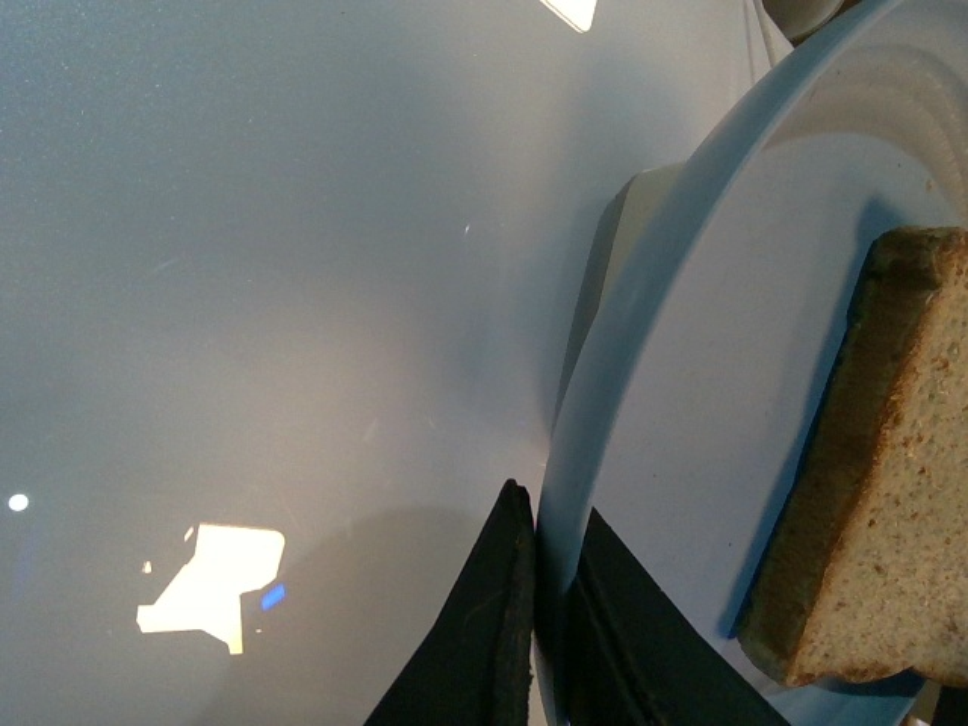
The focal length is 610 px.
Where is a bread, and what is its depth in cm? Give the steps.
Pixel: (858, 596)
Opposite edges: (853, 301), (853, 681)
Apparent span = 681 - 301 = 380 px
Actual span: about 10.1 cm
Distance from the camera = focal length * actual span / apparent span = 610 * 10.1 / 380 = 16.2 cm
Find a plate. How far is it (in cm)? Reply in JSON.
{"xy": [707, 356], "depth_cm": 11.9}
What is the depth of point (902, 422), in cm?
13.7
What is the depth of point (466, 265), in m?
0.40
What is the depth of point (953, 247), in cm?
13.9
